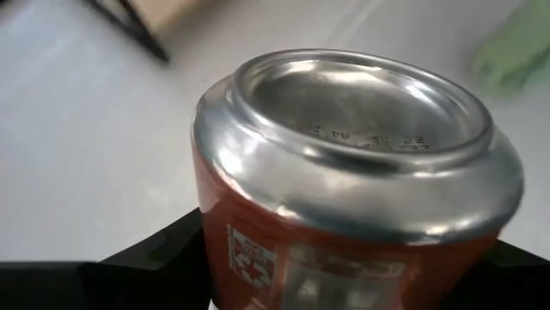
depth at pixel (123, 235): 24.4 cm
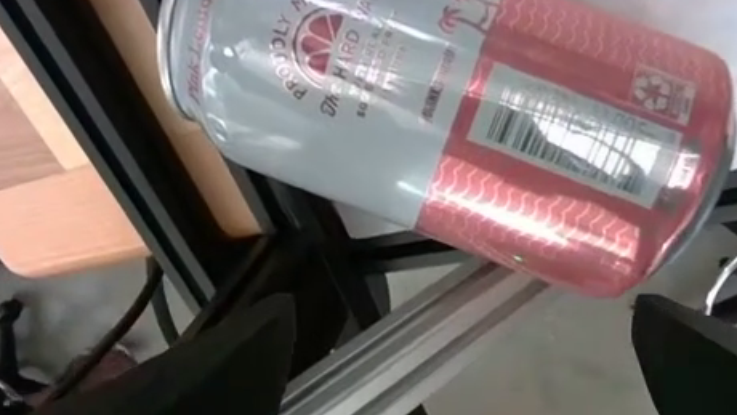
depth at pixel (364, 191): 11.8 cm
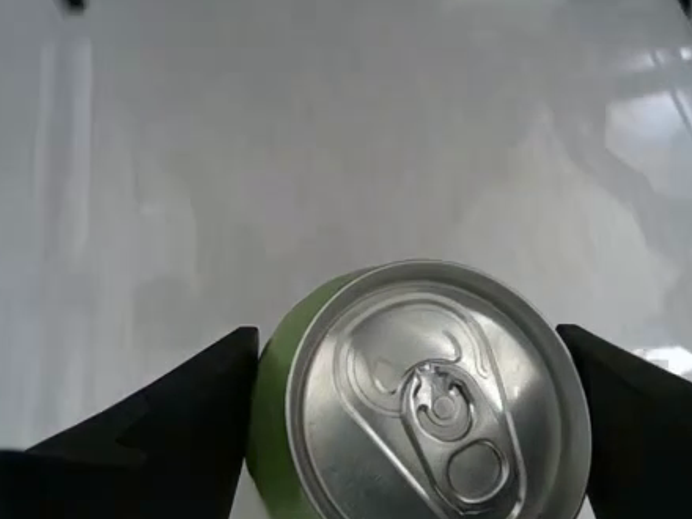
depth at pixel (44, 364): 19.0 cm
